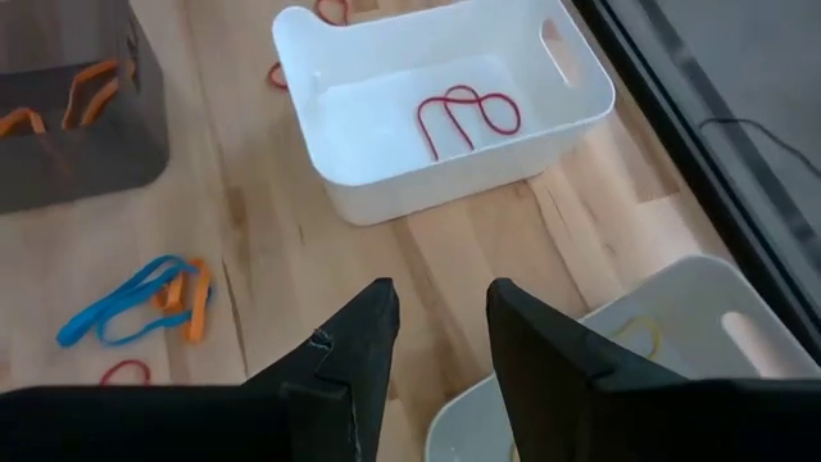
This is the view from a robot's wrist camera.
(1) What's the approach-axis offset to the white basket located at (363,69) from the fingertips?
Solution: Roughly 0.26 m ahead of the tips.
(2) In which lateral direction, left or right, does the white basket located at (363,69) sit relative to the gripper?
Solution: left
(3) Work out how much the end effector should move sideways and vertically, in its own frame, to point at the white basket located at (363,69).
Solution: The gripper should go 0.05 m to the left and 0.06 m up.
